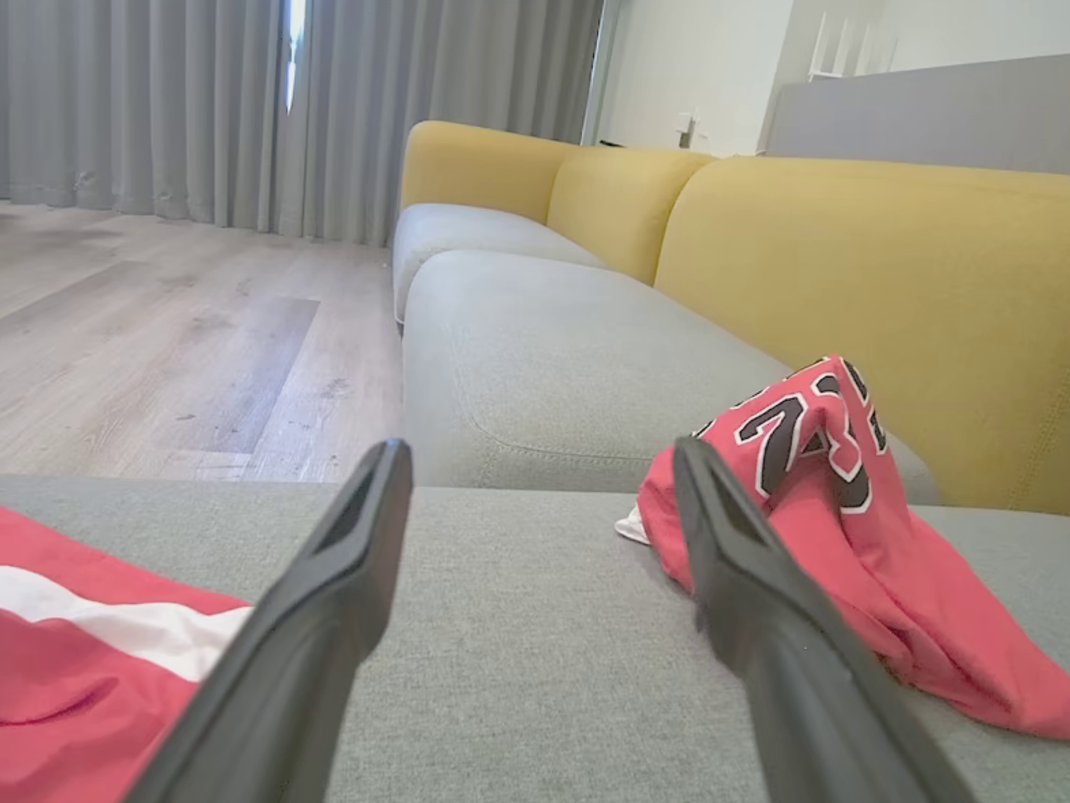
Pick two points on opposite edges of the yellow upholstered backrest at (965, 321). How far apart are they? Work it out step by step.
True span ≈ 39.8 cm
Edges: (939, 482), (991, 171)
Span in pixels = √((991 − 939)² + (482 − 171)²) = 315 px
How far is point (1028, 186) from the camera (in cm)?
77.1
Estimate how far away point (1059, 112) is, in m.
1.010
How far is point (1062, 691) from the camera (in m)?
0.284
